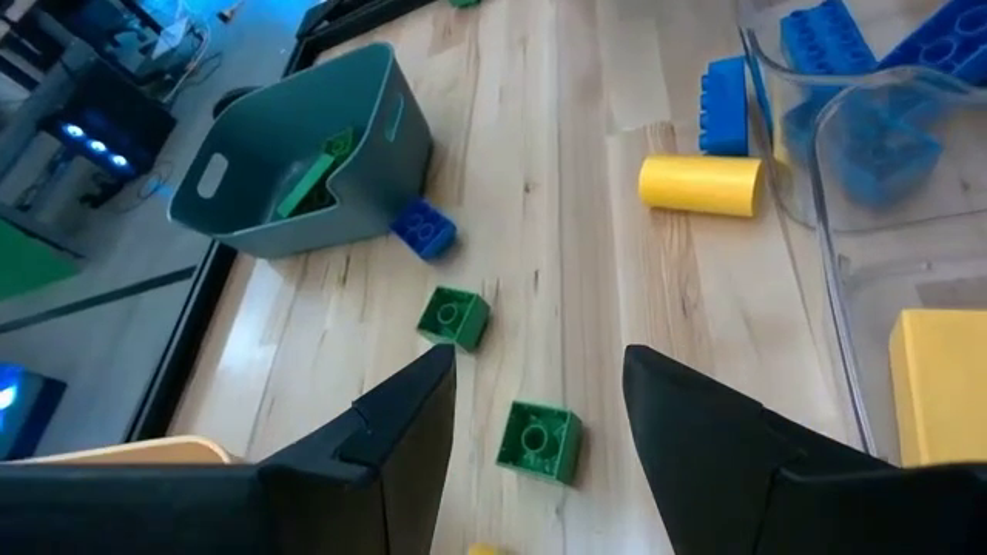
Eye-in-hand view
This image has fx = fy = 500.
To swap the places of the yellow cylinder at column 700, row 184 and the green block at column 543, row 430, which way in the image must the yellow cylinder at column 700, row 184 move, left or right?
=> Left
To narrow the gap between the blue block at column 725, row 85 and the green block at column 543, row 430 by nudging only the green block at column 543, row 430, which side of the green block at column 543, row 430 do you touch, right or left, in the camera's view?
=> Left
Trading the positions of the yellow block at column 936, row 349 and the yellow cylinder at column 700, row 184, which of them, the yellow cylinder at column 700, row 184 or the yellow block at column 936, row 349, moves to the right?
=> The yellow cylinder
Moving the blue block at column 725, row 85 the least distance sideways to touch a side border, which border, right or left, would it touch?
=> Right
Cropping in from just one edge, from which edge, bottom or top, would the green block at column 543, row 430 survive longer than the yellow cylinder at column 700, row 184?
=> Top
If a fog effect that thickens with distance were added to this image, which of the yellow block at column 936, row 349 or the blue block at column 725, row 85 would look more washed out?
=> The blue block
